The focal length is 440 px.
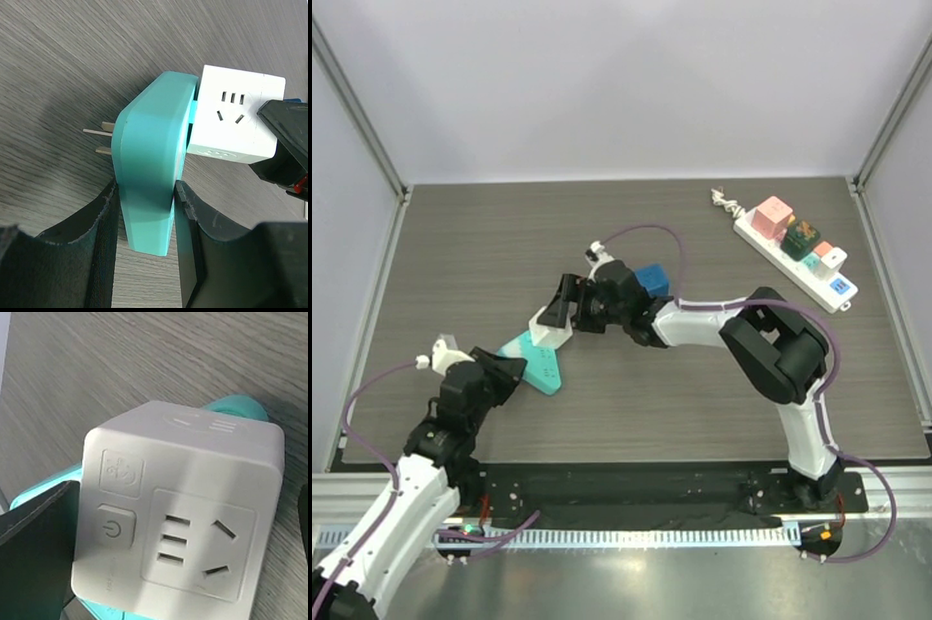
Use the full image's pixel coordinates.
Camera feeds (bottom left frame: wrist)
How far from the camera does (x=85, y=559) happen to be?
14.0 cm

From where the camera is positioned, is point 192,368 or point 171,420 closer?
point 171,420

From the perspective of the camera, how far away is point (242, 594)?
128 millimetres

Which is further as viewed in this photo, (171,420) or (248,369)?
(248,369)

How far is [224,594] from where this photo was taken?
0.425ft

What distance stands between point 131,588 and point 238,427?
0.063 m

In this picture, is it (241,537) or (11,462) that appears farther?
(11,462)

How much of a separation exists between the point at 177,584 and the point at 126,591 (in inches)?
0.65

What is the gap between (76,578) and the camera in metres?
0.143

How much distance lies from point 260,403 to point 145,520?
100 millimetres

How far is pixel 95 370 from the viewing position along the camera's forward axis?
13.04 inches

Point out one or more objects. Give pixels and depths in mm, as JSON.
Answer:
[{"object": "white cube", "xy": [179, 532], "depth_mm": 127}]

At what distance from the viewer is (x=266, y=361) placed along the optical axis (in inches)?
7.74

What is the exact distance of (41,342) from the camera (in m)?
0.411

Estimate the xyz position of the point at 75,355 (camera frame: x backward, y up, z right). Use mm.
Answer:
(-357, 90, -64)

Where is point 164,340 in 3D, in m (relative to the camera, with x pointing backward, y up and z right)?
(-0.258, 0.075, 0.006)

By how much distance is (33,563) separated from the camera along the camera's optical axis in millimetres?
112

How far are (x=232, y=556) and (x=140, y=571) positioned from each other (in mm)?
29
